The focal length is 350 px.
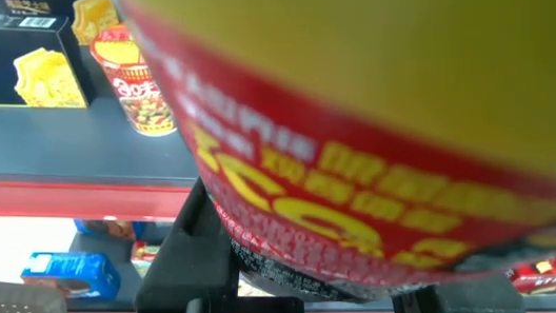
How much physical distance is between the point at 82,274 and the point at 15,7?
412 millimetres

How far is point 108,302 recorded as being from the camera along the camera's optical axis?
2.073ft

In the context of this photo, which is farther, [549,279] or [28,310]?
[549,279]

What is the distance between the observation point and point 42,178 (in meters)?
0.35

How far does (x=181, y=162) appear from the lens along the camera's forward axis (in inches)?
14.93

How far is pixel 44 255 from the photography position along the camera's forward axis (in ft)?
1.95

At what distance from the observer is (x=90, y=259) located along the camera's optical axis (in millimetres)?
595

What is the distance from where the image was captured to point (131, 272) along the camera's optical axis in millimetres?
664

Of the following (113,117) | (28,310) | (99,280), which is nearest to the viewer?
(28,310)

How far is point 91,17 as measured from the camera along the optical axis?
460 mm

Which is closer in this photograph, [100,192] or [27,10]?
[100,192]

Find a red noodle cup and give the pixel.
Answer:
(363,157)

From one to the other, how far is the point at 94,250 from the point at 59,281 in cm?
10.1

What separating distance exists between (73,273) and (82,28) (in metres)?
0.39

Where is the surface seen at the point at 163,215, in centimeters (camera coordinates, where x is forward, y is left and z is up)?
(37.8, 12.3, -6.3)

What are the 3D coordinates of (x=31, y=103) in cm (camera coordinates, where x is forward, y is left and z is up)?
(40.2, 28.6, 6.1)

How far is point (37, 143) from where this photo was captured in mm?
375

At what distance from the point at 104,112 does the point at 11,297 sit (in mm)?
209
